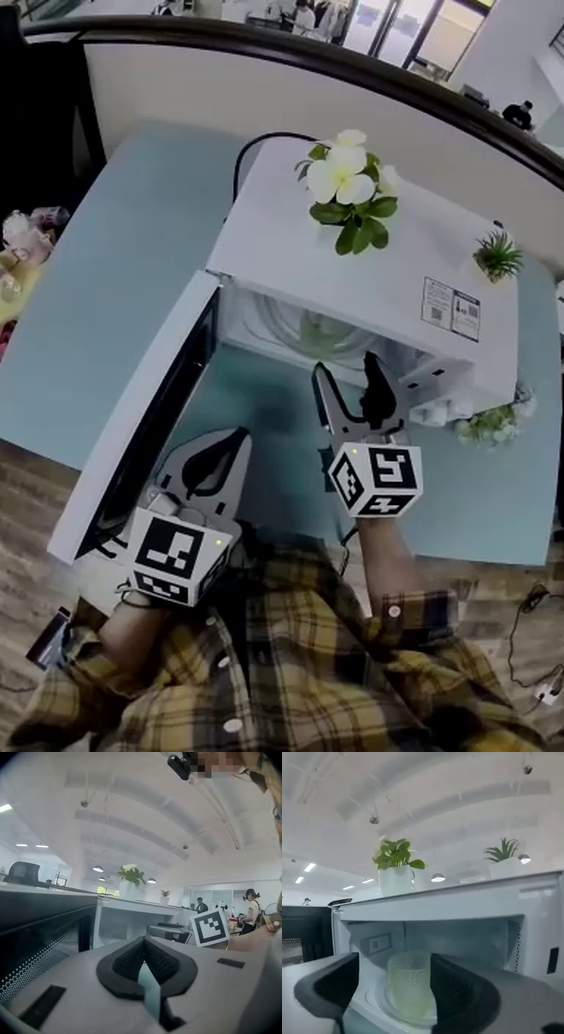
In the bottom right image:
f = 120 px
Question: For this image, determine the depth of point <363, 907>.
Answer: 16.5 cm

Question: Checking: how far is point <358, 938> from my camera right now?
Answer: 23.3 cm

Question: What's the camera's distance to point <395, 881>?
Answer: 21.2 cm

